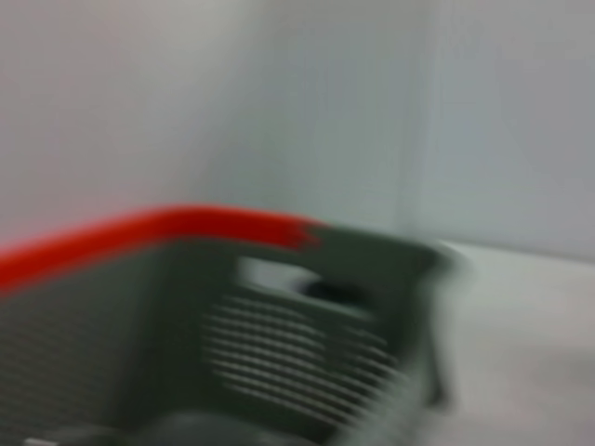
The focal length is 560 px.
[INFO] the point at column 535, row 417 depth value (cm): 48.1
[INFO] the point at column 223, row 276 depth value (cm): 44.9
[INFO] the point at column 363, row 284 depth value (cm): 38.5
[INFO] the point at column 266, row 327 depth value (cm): 44.5
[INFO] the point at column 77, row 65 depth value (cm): 37.9
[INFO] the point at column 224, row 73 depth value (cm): 49.5
